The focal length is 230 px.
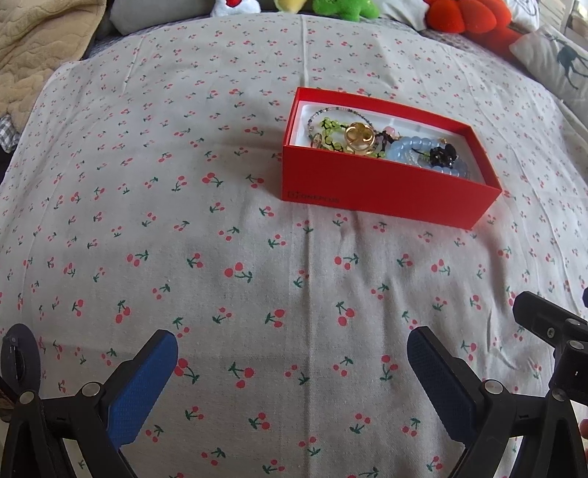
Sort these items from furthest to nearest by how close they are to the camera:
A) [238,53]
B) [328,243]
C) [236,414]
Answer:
[238,53]
[328,243]
[236,414]

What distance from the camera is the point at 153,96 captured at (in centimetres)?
29.5

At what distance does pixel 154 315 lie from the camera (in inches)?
6.46

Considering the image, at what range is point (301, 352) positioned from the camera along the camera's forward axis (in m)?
0.158

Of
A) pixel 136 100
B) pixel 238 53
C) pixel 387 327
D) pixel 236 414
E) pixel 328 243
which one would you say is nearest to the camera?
pixel 236 414

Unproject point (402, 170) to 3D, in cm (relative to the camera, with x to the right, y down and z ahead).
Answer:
(7.6, -5.3, 17.4)

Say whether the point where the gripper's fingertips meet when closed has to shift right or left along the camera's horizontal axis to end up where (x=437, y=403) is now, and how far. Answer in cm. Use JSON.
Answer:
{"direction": "right", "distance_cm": 5.2}

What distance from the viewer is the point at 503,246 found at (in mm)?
199

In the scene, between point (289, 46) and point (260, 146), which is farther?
point (289, 46)

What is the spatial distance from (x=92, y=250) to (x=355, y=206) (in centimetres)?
22.7

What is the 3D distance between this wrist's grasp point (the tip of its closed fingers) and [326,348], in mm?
46

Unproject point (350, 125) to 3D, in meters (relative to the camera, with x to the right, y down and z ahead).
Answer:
(0.049, -0.107, 0.217)

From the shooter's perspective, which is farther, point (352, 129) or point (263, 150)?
point (263, 150)

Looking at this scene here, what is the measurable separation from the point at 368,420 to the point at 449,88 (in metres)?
0.478

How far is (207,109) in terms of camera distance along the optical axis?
275mm

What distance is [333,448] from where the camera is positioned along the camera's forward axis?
0.124 metres

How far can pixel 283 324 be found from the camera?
168mm

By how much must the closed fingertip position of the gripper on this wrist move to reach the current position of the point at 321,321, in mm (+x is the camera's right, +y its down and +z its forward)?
(18, 13, 39)

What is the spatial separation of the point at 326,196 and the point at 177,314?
0.462 ft

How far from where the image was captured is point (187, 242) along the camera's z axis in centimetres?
19.0

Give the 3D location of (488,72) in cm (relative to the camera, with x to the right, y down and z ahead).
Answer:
(40.7, -36.7, 36.6)

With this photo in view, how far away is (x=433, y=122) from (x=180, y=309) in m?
0.275

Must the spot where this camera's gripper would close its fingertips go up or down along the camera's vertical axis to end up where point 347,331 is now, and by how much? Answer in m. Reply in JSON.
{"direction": "down", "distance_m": 0.020}

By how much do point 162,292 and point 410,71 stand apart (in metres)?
0.457

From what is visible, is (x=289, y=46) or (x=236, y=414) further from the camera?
(x=289, y=46)

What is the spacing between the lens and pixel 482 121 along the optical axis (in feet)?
1.013

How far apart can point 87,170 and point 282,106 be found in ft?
0.777
